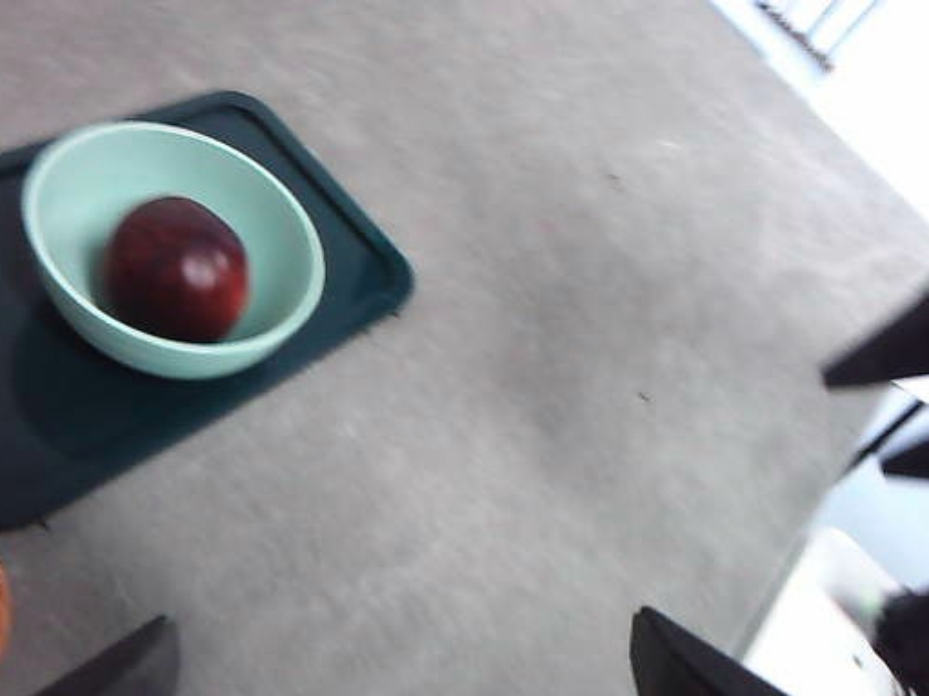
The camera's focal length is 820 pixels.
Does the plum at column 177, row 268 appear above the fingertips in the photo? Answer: yes
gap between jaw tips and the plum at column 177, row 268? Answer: 26.0 centimetres
